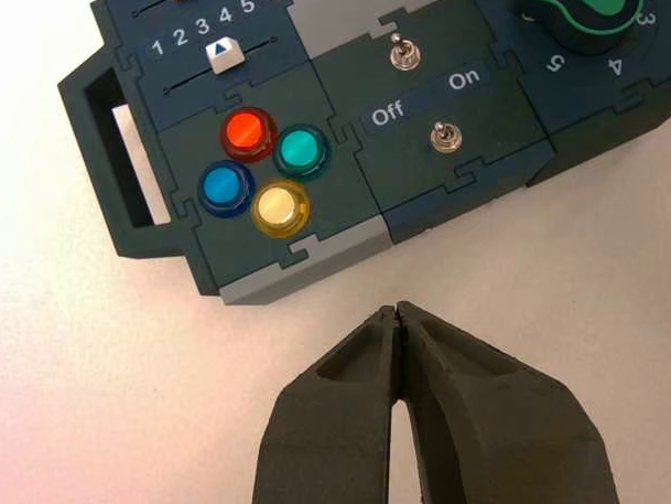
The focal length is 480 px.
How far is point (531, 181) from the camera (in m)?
0.316
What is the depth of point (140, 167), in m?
0.350
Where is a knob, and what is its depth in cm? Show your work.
Position in the image: (584, 7)
Edges: (526, 14), (638, 14)
Size in the image = 638 - 526 = 112 px
True size ~ 5.5 cm
Depth = focal length * true size / size in the image = 480 * 5.5 / 112 = 23.6 cm
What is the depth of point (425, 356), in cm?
10.2
